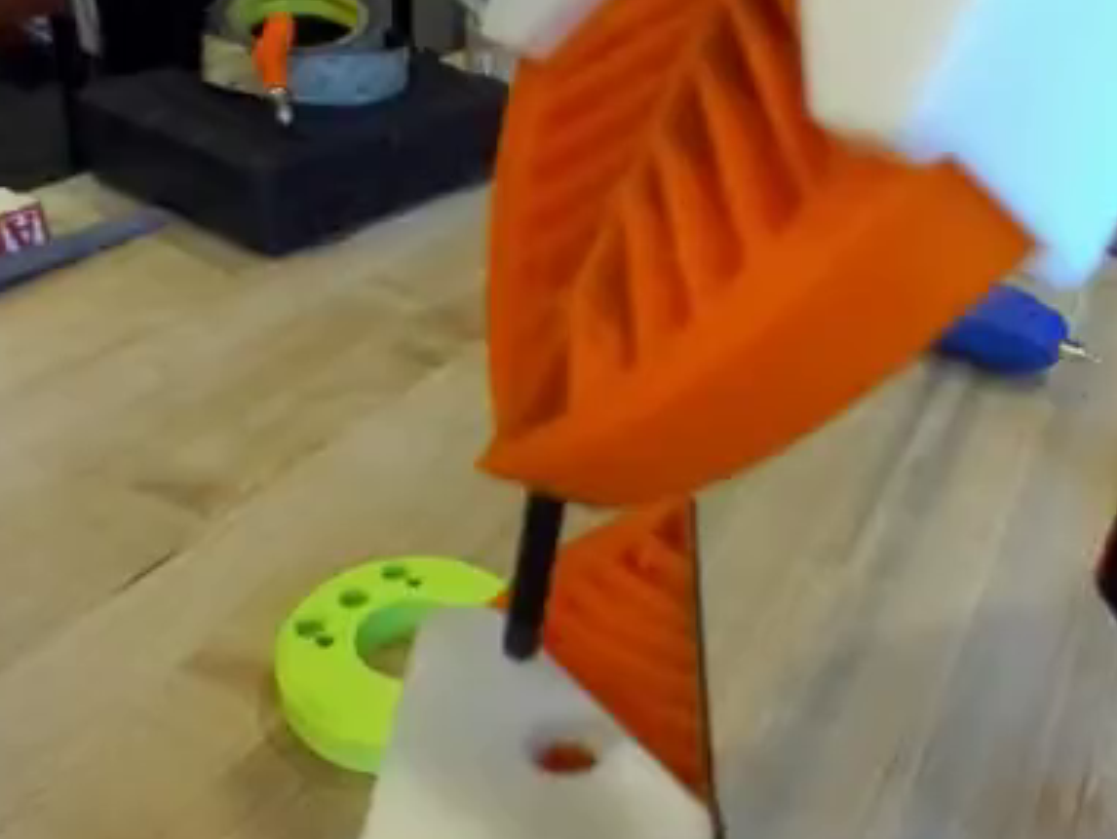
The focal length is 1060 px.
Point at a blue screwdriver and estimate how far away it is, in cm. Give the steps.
Pixel: (1007, 337)
Edges: (1009, 372), (1034, 297)
Size in the image = √((1034 - 1009)² + (372 - 297)²) = 79 px
Real size ≈ 4.3 cm
Depth = focal length × real size / size in the image = 1060 × 4.3 / 79 = 57.7 cm
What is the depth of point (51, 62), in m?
3.03
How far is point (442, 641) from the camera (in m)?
0.13
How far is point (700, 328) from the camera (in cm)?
9.7
